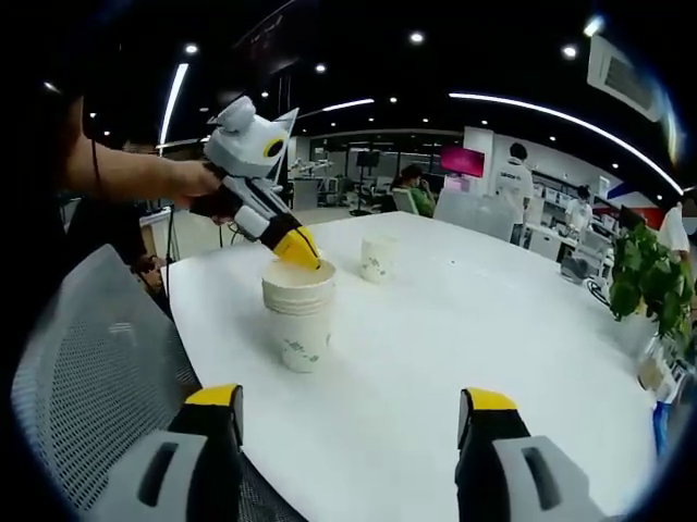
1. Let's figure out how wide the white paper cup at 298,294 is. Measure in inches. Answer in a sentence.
The real-world width of the white paper cup at 298,294 is close to 2.3 inches.
